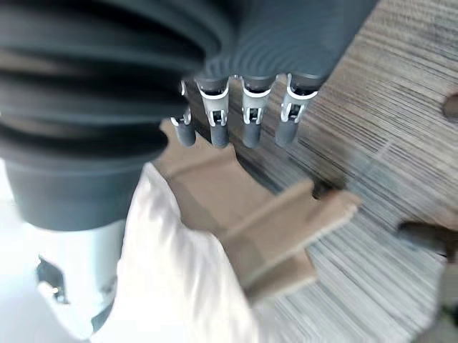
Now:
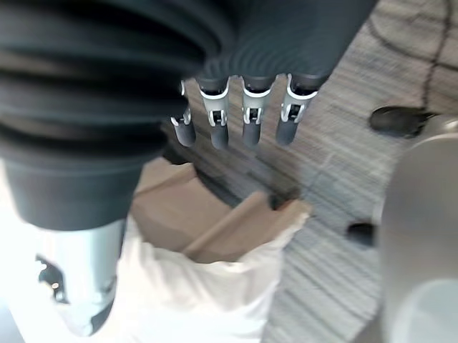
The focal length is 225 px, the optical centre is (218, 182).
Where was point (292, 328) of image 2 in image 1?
[321, 319]
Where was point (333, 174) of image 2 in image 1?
[390, 164]
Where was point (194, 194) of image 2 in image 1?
[233, 178]
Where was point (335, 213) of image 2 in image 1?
[386, 208]
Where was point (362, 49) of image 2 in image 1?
[441, 22]
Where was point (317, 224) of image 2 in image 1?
[364, 219]
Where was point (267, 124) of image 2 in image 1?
[313, 107]
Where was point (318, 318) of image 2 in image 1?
[351, 313]
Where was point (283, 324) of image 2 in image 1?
[312, 314]
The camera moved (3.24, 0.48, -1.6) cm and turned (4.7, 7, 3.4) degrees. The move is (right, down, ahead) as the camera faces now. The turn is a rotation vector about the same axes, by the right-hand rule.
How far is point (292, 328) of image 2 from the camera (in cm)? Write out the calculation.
Match in image 1: (321, 319)
Lens distortion: small
Corrected for the turn = (321, 319) rotated by (-4.7, -7, -3.4) degrees = (302, 332)
Shift in x = 302 − 292 = 10 px
Pixels from centre = 302 − 218 = 84 px
Depth = (focal length × move right − pixels from centre × move ahead) / shift = (225 × 3.24 − 84 × (-1.6)) / 10 = (729 − (-134.4)) / 10 = 863.4 / 10 = 86.3 cm
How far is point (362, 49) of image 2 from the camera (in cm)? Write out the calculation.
Match in image 1: (441, 22)
Lens distortion: too large to triangulate
Estimated depth ≈ 53.5 cm
